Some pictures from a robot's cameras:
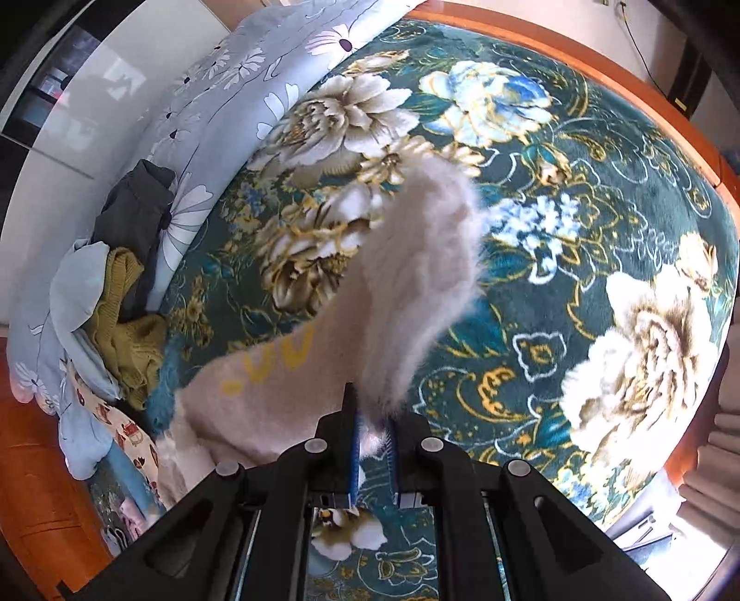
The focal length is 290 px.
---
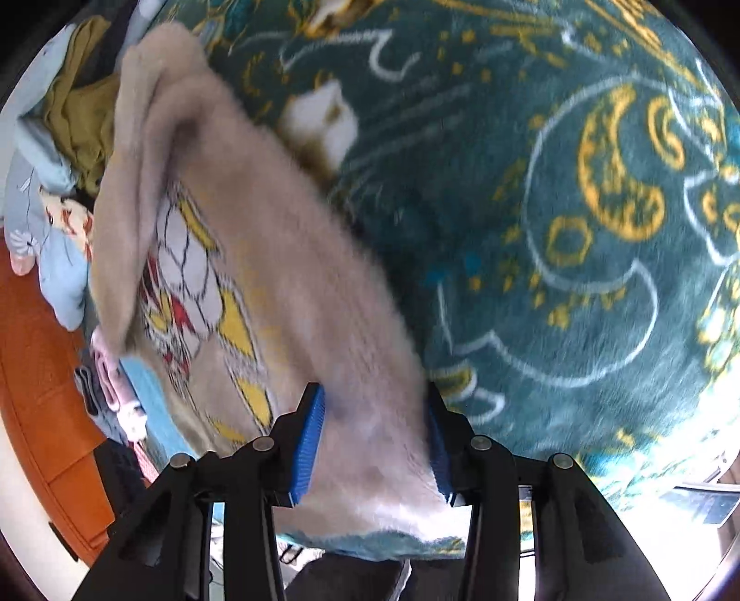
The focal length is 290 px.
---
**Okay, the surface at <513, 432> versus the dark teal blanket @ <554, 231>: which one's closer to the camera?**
the dark teal blanket @ <554, 231>

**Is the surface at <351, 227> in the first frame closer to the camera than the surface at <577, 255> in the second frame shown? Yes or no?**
no

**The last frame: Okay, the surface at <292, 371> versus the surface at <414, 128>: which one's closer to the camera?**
the surface at <414, 128>

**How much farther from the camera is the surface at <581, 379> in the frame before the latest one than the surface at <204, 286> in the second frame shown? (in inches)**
1.5 inches

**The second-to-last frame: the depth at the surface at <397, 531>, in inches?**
8.3 inches

